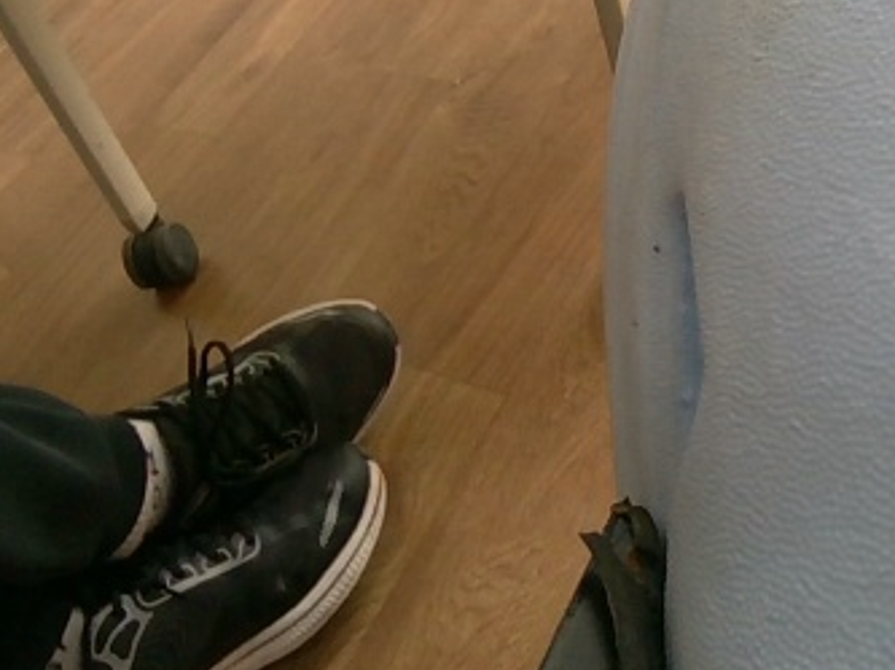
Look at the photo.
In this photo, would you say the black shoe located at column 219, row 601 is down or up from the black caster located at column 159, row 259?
down

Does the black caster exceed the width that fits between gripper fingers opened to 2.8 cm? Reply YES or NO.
YES

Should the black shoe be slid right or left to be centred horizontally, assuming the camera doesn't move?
right

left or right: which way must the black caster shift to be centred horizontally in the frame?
right

